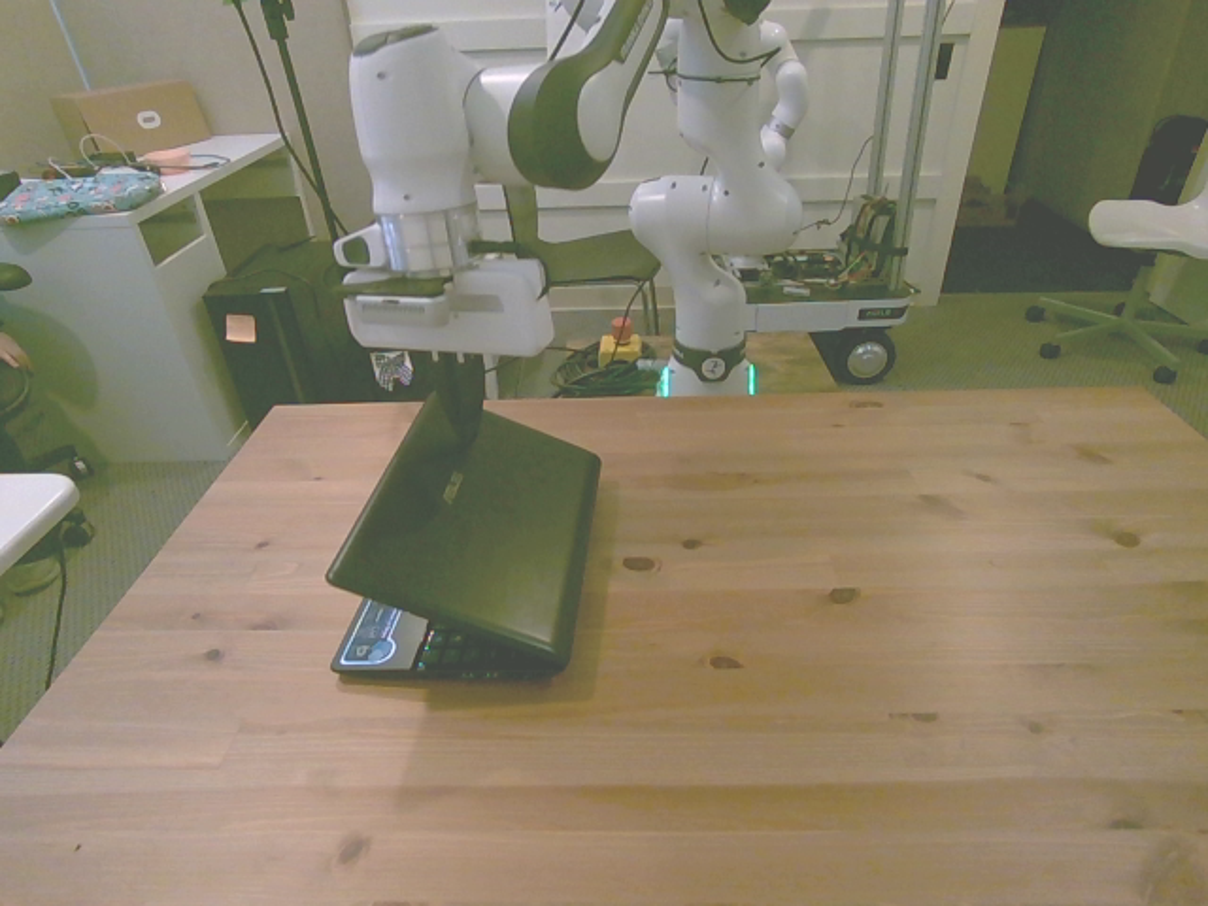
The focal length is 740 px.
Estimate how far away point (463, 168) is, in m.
0.603
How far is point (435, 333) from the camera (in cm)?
66.3
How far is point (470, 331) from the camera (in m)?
0.647
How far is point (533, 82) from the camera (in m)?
0.574
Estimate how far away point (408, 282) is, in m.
0.635
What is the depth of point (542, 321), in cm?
63.2
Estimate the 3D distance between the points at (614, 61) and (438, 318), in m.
0.259
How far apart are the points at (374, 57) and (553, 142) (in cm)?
14.2
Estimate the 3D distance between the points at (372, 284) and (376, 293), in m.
0.011
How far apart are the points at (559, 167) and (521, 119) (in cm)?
4.5
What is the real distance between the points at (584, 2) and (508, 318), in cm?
32.8
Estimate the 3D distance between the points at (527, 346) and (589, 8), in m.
0.342
